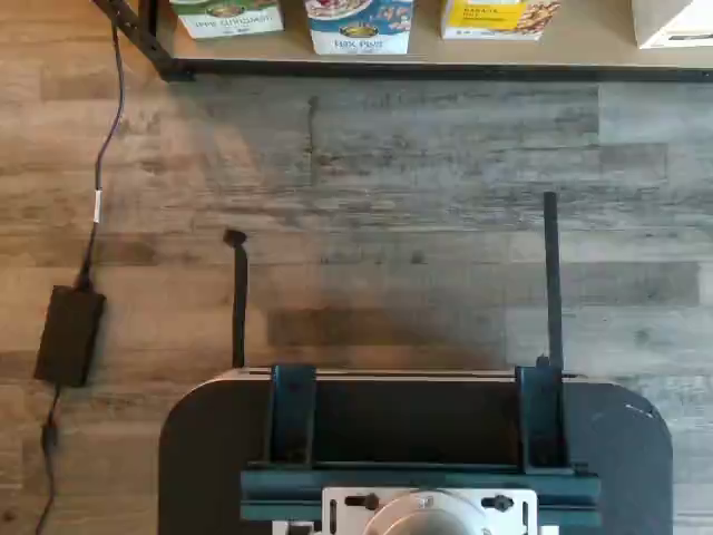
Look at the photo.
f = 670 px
Of the spot at pixel (647, 338) and the spot at pixel (225, 461), which lies nearer to the camera? Answer: the spot at pixel (225, 461)
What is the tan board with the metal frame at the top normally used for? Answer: Holding or storing things
I'd like the distance from the camera to the spot at pixel (245, 322). Report lengths in mm. A rough figure will do. Answer: 997 mm
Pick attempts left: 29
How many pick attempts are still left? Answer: 29 pick attempts
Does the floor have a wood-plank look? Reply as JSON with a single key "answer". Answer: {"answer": "yes"}
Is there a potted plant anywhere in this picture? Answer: No, there isn't.
What is the depth value of the blue box @ (358, 27) (mm)? A rough figure will do. Answer: 833 mm
Let me know the depth of the spot at pixel (233, 185). Report lengths in mm. A rough figure will do. Answer: 1000 mm
